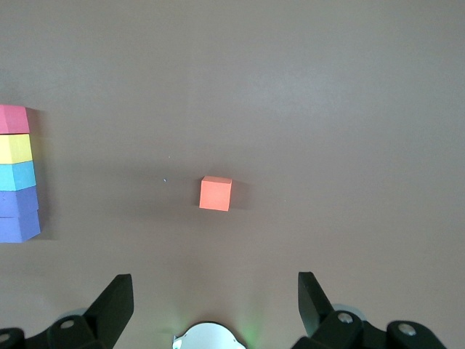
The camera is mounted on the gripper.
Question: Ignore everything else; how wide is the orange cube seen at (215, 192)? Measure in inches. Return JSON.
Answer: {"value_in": 2.5}

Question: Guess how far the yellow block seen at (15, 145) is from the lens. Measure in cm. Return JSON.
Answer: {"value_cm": 61.0}

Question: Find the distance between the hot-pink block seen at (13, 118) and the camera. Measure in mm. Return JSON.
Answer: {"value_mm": 602}

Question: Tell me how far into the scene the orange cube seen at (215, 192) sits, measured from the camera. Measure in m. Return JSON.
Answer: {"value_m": 0.593}

